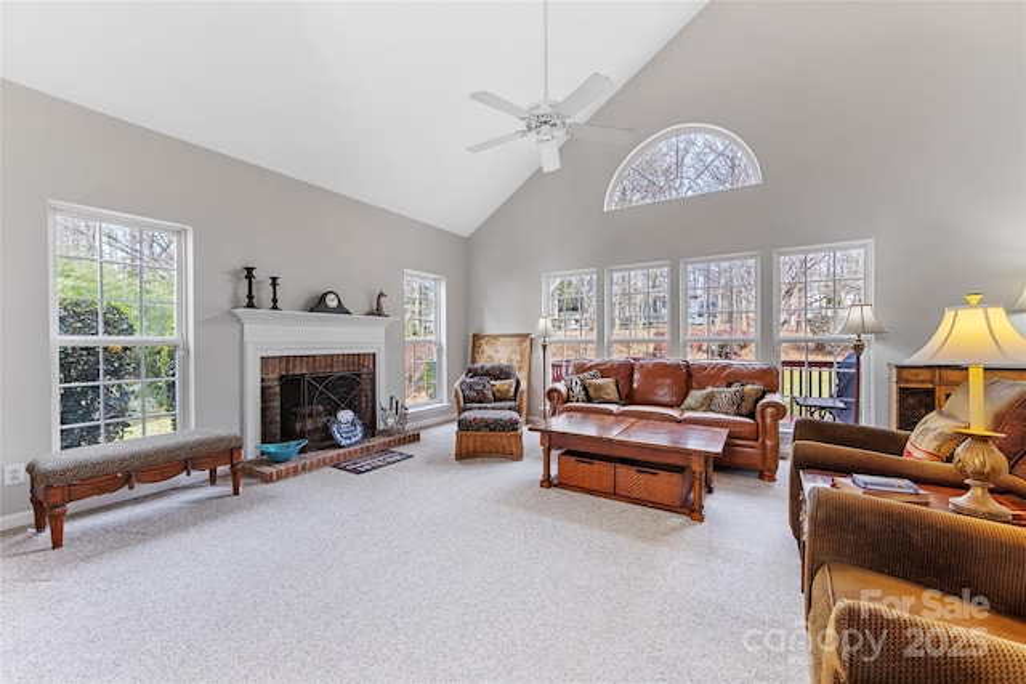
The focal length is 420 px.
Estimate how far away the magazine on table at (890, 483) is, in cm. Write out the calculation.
Opposite edges: (851, 481), (919, 487)
Real size ≈ 29.7 cm
Apparent size = √((919 - 851)² + (487 - 481)²) = 68 px
Distance from the camera = focal length × real size / apparent size = 420 × 29.7 / 68 = 183.4 cm
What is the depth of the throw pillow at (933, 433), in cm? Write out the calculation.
Opposite edges: (940, 410), (916, 459)
Real size ≈ 27.1 cm
Apparent size = √((940 - 916)² + (459 - 410)²) = 55 px
Distance from the camera = focal length × real size / apparent size = 420 × 27.1 / 55 = 206.9 cm
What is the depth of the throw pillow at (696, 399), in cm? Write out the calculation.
Opposite edges: (680, 407), (713, 388)
Real size ≈ 38.4 cm
Apparent size = √((713 - 680)² + (407 - 388)²) = 38 px
Distance from the camera = focal length × real size / apparent size = 420 × 38.4 / 38 = 424.4 cm
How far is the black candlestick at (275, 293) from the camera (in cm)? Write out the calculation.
Opposite edges: (274, 275), (275, 310)
Real size ≈ 33.1 cm
Apparent size = √((275 - 274)² + (310 - 275)²) = 35 px
Distance from the camera = focal length × real size / apparent size = 420 × 33.1 / 35 = 397.2 cm
